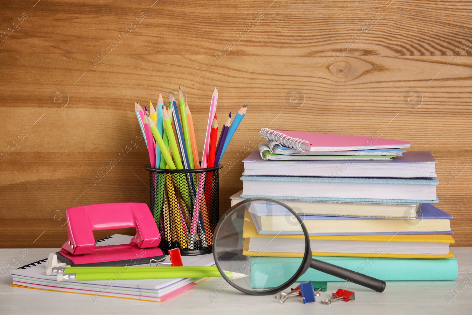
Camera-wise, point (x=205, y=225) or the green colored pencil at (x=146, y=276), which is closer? the green colored pencil at (x=146, y=276)
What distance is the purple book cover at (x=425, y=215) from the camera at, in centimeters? 51.7 centimeters
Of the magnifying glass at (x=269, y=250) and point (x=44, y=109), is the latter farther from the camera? yes
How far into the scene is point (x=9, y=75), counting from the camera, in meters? 0.671 meters
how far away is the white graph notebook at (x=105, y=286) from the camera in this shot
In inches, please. 18.8 inches
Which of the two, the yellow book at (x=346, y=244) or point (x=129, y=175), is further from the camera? point (x=129, y=175)
